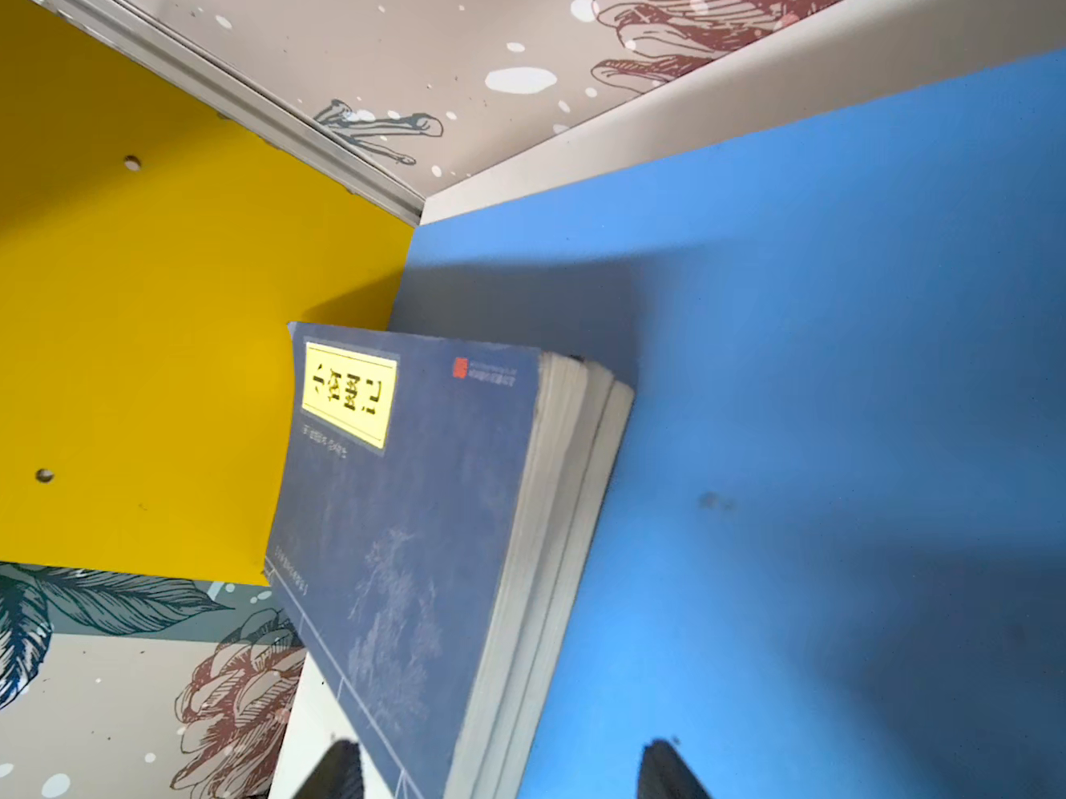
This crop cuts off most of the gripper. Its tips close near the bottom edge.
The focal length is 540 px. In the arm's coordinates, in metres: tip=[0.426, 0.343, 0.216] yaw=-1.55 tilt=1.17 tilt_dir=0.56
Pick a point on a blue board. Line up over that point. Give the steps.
Blue board: at (901, 319)
Going straight down, the gripper lands at: (676, 755)
Gap right in the image ~ 0.068 m
Gap up in the image ~ 0.075 m
Image right, in the arm's axes = (cos(yaw), sin(yaw)) = (cos(-1.55), sin(-1.55)) = (0.021, -1.000)
Image up, in the arm's axes = (-sin(yaw), cos(yaw)) = (1.000, 0.021)
Move = gap right * image right + gap up * image up = 0.068 * (0.021, -1.000) + 0.075 * (1.000, 0.021) = (0.076, -0.066) m
New position = tip + move = (0.426, 0.343) + (0.076, -0.066) = (0.502, 0.277) m
Distance to move = sqrt(0.076**2 + (-0.066)**2) = 0.101 m
Lined up already (within 0.02 m)? 0.101 >= 0.02, so no
